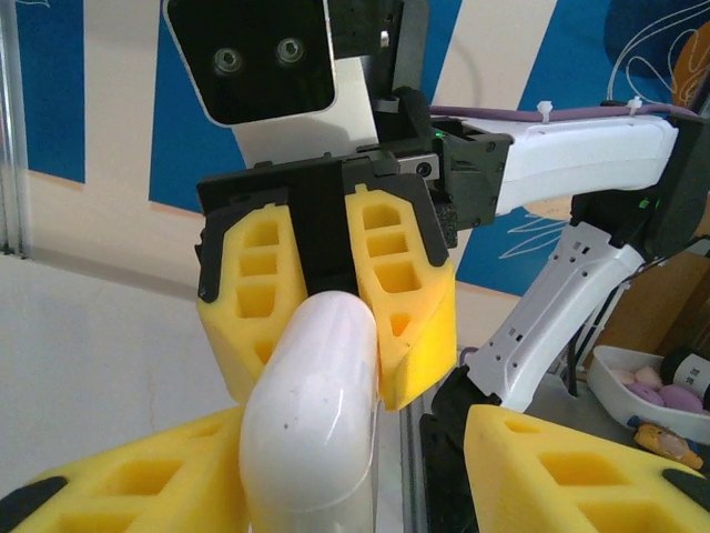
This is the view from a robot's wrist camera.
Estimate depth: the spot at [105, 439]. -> Around 46.1 cm.
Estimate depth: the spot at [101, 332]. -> Around 60.7 cm.
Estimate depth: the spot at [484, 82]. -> Around 62.9 cm.
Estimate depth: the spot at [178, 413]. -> Around 51.5 cm.
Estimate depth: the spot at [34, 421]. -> Around 45.9 cm.
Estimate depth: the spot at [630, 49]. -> Around 59.9 cm.
